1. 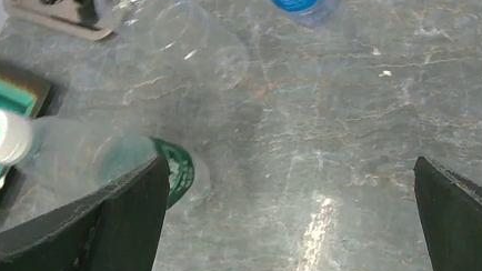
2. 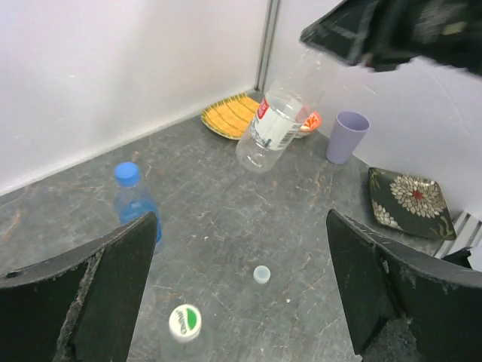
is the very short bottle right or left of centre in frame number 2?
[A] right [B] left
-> B
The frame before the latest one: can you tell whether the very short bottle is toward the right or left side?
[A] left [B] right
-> A
